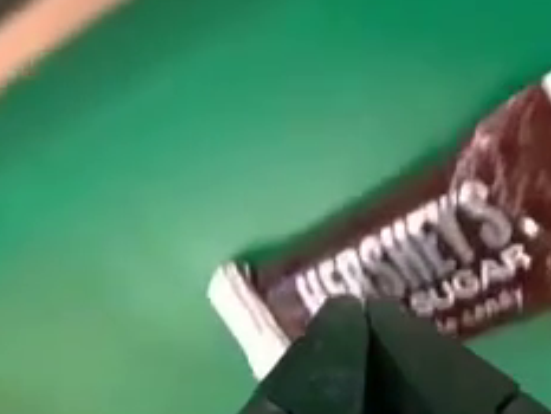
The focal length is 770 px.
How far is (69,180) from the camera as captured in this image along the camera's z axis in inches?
5.49

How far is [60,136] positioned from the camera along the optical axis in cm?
13.6

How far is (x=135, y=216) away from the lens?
0.449 feet

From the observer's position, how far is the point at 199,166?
5.00 inches

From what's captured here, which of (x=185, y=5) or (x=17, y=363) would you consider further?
(x=17, y=363)

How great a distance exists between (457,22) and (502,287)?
0.04 metres

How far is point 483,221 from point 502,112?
0.01 m

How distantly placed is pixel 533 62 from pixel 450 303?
35 millimetres

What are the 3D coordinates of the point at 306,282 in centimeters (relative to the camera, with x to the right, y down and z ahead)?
(0.5, 1.2, 11.9)

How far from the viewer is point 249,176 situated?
124 mm

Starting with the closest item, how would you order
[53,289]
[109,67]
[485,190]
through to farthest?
[485,190] → [109,67] → [53,289]

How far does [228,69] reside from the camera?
0.12 m

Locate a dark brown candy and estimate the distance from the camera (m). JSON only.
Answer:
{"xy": [478, 251], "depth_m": 0.103}

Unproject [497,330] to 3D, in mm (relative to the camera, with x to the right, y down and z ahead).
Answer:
(32, 18, 109)

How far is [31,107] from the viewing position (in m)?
0.14

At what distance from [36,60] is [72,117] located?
0.037ft

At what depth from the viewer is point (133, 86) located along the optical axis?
126 mm

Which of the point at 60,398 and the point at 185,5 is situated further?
the point at 60,398
